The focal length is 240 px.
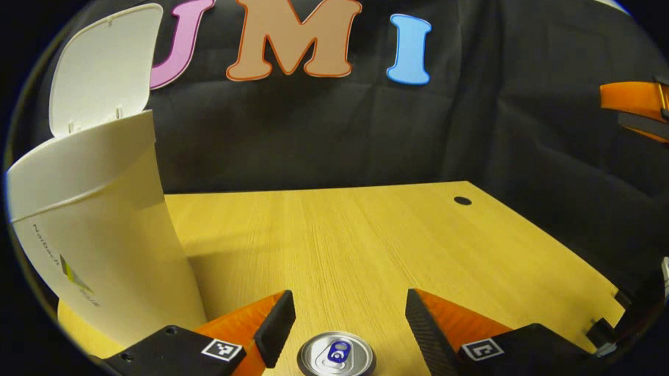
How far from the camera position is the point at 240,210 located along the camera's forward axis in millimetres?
483

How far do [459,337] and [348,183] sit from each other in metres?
0.691

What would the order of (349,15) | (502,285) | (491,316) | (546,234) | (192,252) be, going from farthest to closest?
(349,15) → (546,234) → (192,252) → (502,285) → (491,316)

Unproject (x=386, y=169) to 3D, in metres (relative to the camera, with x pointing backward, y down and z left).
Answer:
(-0.754, -0.069, -0.174)

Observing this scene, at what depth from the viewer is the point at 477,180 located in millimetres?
810

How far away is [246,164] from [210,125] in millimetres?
164

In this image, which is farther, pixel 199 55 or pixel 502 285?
pixel 199 55

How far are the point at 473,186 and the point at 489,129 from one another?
0.993 ft

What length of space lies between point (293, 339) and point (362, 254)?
0.196m

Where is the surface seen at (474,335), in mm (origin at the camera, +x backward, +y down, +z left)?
(-69, 76, -60)

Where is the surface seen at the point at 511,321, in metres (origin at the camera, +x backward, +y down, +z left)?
(-0.198, 0.214, -0.239)

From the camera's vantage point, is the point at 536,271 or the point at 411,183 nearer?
the point at 536,271

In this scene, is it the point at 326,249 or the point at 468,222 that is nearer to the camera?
the point at 326,249

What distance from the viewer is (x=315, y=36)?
49.3cm

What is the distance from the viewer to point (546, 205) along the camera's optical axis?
0.579 m

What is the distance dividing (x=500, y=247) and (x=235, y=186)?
70.0 cm

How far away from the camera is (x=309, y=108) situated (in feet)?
1.965

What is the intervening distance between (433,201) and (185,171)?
69.3 centimetres

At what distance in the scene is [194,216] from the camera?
442 millimetres

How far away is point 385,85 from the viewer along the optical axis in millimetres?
609

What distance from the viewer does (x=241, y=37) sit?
1.420 feet

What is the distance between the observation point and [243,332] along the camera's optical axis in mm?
85

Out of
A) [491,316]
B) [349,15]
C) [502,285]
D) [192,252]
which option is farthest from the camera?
[349,15]
